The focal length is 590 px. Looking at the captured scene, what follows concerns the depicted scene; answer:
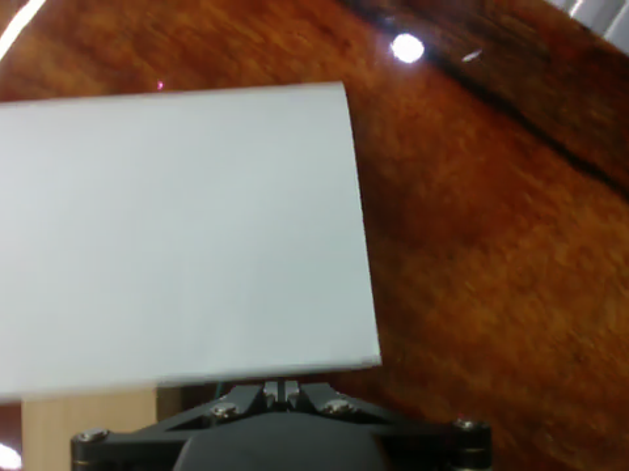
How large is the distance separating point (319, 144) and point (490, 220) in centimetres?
10.4

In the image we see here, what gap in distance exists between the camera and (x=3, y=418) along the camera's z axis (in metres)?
0.310

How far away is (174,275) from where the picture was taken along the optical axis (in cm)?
26.7

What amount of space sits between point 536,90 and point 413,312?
135 millimetres

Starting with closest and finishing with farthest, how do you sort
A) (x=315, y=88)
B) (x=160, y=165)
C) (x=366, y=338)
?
(x=366, y=338)
(x=160, y=165)
(x=315, y=88)

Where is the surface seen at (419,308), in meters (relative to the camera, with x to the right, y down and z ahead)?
(0.056, 0.039, 0.318)

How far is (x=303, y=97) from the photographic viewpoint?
306mm

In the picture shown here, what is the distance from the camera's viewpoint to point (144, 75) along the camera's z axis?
1.038 ft

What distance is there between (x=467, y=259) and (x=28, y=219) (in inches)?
8.74

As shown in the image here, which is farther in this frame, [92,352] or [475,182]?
[475,182]

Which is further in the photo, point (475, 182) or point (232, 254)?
point (475, 182)

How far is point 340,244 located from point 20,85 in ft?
0.643

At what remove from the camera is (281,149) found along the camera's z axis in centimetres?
28.8

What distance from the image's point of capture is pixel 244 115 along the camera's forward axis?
0.985 ft

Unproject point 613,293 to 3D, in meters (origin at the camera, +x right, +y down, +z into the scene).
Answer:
(0.158, 0.031, 0.321)

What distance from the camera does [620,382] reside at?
320 mm

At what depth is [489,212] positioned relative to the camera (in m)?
0.320

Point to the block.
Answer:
[79,425]
